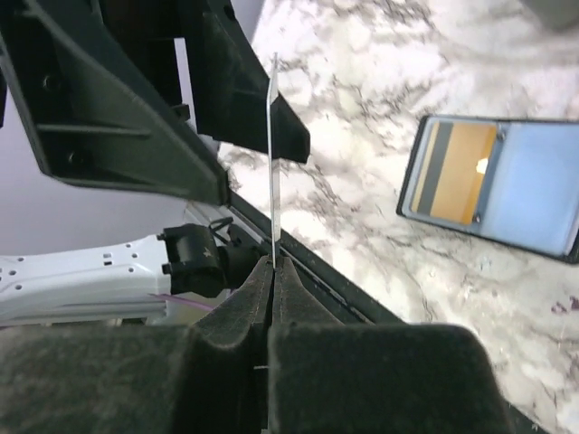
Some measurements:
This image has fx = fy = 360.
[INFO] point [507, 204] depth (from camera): 28.5 cm
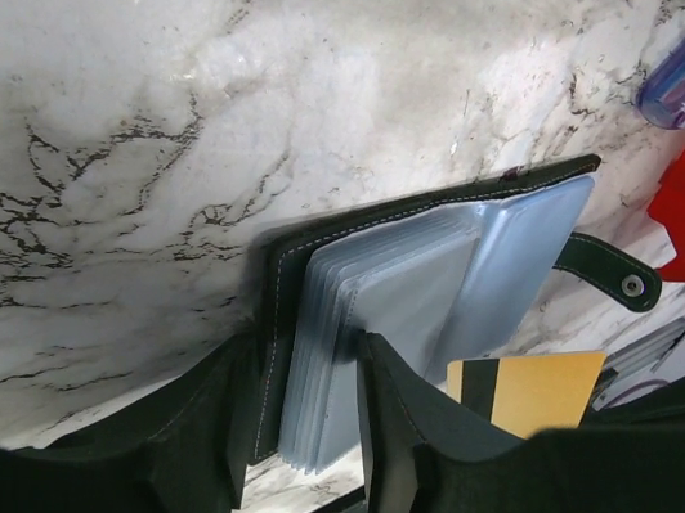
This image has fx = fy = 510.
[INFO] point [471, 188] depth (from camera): 16.8 cm
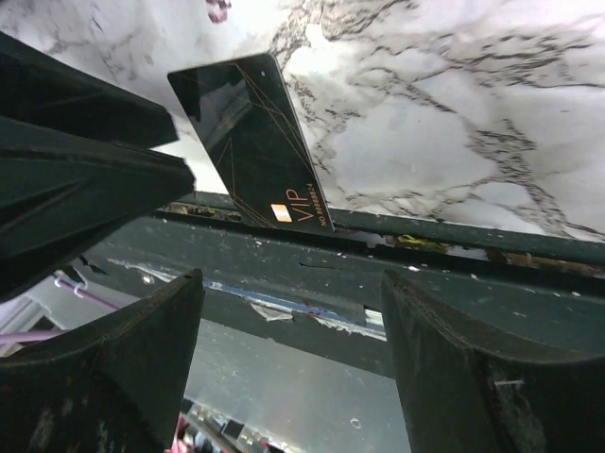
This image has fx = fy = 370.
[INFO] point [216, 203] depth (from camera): 20.8 cm
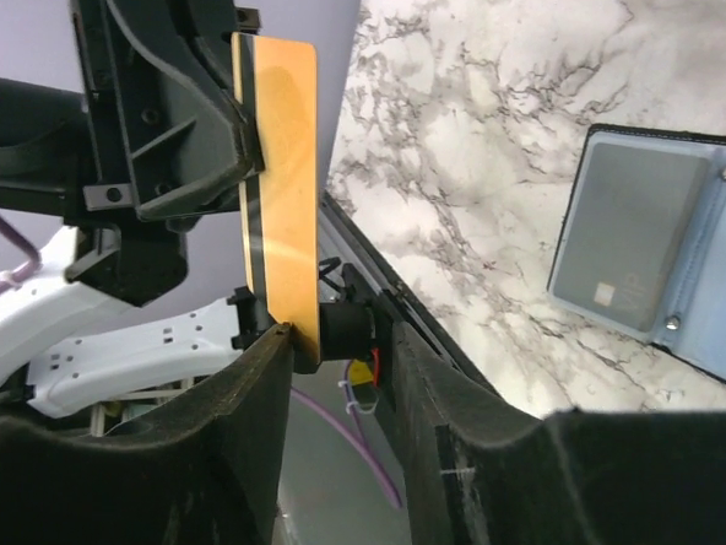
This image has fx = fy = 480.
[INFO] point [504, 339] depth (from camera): 34.8 cm
